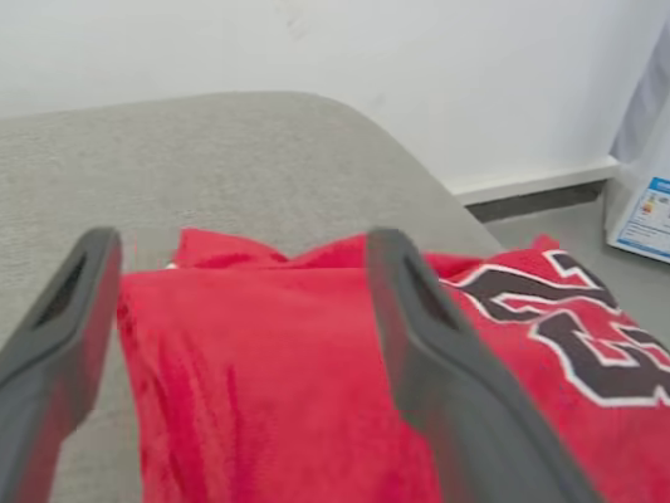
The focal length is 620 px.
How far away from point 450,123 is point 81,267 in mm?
754

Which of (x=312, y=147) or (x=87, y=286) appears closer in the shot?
(x=87, y=286)

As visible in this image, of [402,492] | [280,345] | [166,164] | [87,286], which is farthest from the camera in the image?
[166,164]

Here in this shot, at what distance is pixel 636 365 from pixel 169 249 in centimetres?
19.9

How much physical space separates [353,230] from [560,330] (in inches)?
4.67

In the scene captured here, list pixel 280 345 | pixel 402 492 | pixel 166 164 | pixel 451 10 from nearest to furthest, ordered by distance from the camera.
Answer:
pixel 402 492 < pixel 280 345 < pixel 166 164 < pixel 451 10

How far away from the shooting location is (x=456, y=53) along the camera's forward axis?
0.735 metres

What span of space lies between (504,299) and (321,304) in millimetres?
95

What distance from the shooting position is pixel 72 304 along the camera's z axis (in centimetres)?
8.3

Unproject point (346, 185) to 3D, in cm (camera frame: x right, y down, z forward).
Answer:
(0.6, -4.0, 36.6)

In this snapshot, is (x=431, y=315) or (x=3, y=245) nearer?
(x=431, y=315)

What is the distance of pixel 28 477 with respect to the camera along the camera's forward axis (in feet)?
0.213

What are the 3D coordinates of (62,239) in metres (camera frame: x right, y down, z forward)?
(-0.134, -0.006, 0.285)

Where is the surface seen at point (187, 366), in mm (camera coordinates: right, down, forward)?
(-46, 36, 190)

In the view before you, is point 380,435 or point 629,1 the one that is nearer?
point 380,435

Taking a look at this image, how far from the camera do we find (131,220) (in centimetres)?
30.4

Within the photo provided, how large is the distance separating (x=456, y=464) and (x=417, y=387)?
1.2cm

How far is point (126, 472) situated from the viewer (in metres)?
0.203

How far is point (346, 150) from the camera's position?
405 mm

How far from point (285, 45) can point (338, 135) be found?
254mm

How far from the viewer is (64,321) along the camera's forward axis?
8.0cm

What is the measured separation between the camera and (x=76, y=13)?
0.519 meters

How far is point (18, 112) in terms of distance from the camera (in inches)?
21.76
